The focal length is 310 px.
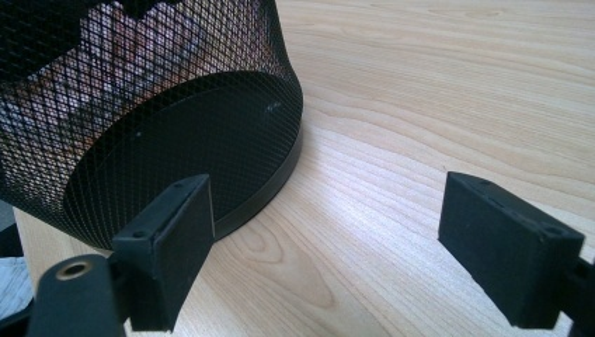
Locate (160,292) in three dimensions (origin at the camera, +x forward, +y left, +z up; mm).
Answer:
(62, 28, -26)

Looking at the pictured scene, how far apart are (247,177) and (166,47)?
0.078 m

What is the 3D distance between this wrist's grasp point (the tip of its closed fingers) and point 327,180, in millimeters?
86

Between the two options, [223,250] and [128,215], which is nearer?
[128,215]

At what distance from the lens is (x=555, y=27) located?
0.250 metres

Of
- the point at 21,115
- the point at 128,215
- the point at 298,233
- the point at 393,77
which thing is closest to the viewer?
the point at 21,115

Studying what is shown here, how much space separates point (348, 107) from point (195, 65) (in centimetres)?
13.5

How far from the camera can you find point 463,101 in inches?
8.53

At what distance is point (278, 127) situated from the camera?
0.604 feet

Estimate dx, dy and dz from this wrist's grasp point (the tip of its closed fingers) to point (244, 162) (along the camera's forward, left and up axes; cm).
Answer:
(5.9, 3.8, 1.0)

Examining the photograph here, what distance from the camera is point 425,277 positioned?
5.65 inches

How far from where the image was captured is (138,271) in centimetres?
6.1

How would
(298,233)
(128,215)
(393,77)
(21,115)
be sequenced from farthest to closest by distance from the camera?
1. (393,77)
2. (298,233)
3. (128,215)
4. (21,115)

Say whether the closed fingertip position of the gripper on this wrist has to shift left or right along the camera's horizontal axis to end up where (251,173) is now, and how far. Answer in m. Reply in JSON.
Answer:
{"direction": "left", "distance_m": 0.035}

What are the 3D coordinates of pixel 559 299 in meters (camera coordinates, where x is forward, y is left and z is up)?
(0.062, -0.053, -0.027)

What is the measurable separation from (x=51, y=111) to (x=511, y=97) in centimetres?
26.3

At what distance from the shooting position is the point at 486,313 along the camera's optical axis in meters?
0.128

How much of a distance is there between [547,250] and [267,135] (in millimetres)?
141

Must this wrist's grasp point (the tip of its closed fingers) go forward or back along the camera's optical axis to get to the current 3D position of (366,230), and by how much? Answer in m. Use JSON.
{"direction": "forward", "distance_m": 0.055}

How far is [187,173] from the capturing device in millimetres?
157

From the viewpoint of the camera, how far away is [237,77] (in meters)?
0.157

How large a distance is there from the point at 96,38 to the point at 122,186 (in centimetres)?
6.7

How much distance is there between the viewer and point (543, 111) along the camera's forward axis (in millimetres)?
193

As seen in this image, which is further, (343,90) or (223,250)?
(343,90)

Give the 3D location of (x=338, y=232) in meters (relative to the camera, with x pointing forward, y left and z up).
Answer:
(0.170, -0.023, -0.036)

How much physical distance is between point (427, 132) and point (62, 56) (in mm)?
200

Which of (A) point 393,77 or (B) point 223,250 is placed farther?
(A) point 393,77
